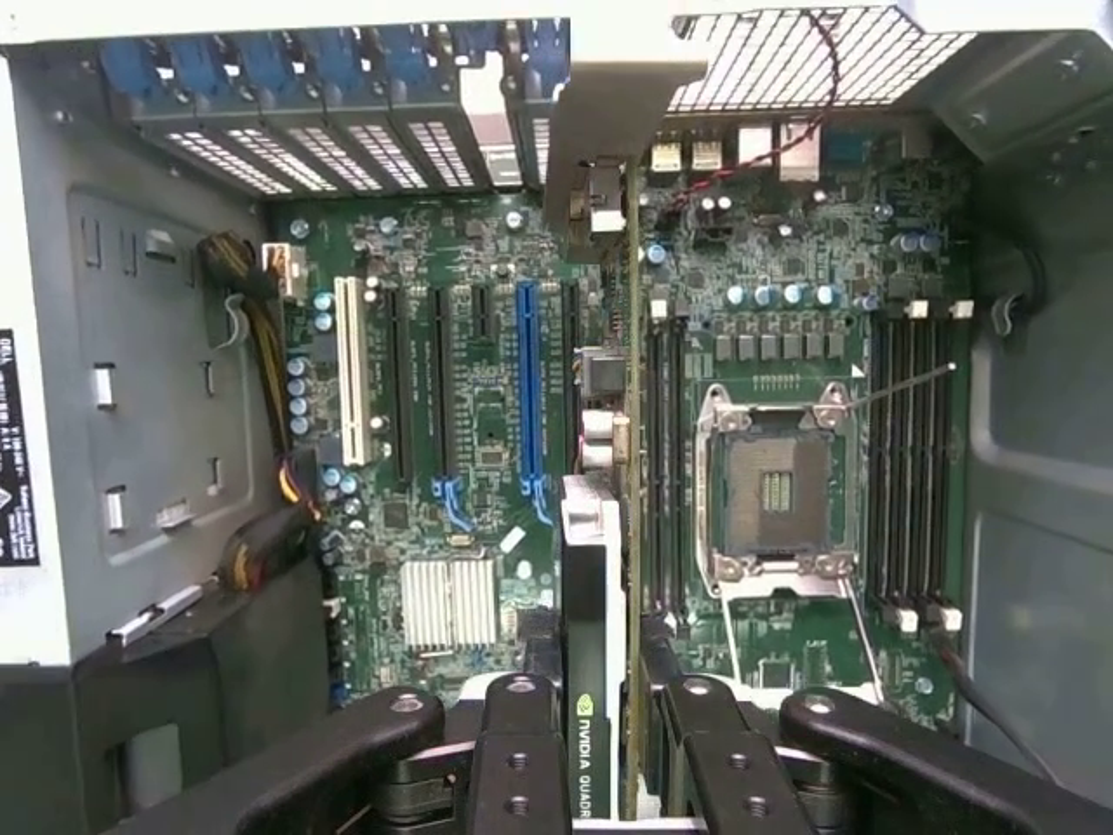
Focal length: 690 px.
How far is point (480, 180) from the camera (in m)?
0.297
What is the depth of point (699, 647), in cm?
33.3
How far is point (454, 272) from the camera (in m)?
0.321
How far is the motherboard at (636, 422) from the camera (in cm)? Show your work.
Actual span ≈ 32.0 cm
Edge pixels: (291, 415), (964, 430)
Apparent span = √((964 − 291)² + (430 − 415)²) = 673 px
Depth = focal length × actual span ÷ apparent span = 690 × 32.0 ÷ 673 = 32.8 cm
